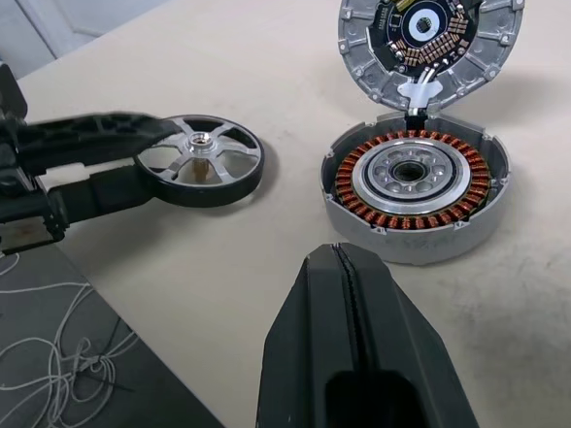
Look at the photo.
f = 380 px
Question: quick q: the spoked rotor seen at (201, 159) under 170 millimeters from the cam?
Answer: no

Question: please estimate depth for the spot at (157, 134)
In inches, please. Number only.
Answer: 9.3

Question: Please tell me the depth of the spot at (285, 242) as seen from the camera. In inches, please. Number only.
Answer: 8.6

